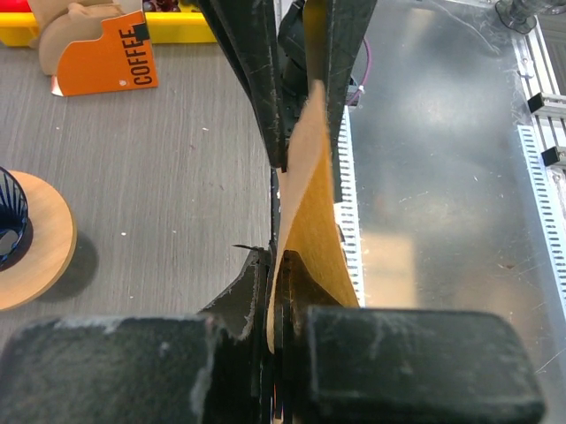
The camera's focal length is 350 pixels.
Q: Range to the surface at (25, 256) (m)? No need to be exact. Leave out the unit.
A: 0.28
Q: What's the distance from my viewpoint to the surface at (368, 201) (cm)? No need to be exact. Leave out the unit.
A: 53
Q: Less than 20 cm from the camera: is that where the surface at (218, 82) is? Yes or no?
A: No
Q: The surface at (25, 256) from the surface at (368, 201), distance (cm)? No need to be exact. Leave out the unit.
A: 42
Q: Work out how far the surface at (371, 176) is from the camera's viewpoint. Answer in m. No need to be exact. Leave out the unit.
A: 0.54
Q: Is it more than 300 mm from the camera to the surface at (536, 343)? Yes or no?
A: Yes
